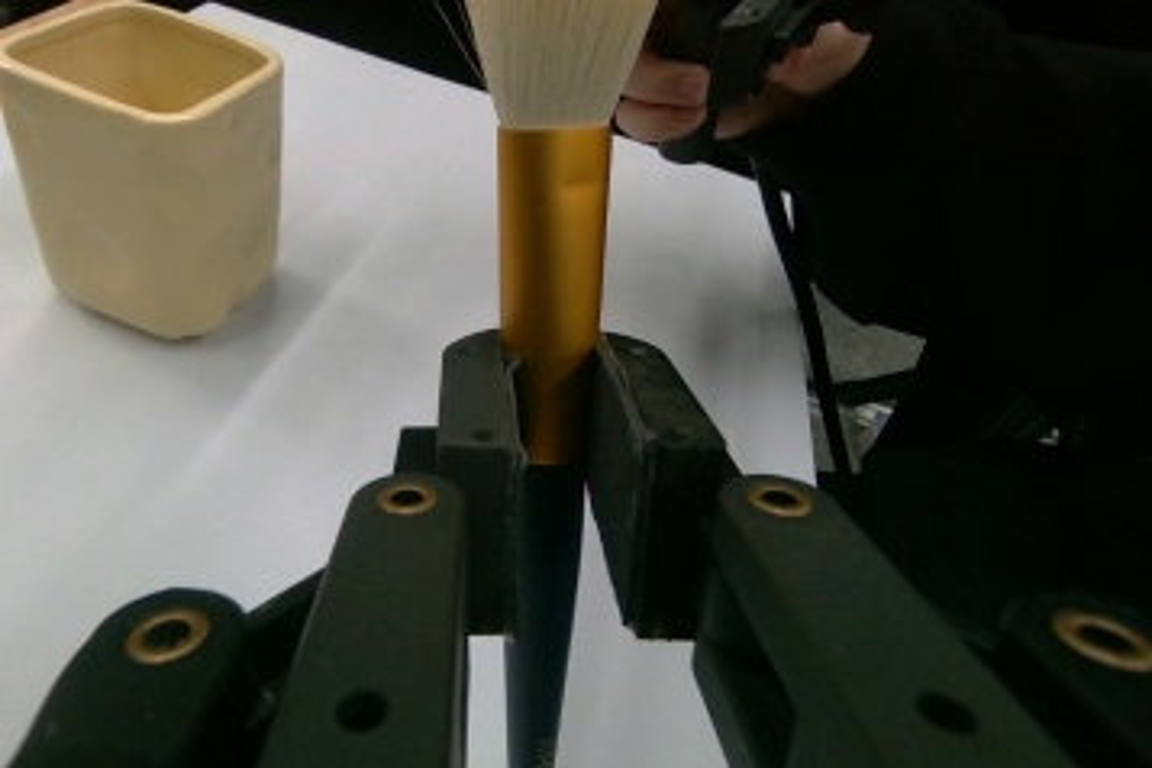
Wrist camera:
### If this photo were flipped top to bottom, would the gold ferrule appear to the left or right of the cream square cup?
right

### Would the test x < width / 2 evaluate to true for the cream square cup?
yes

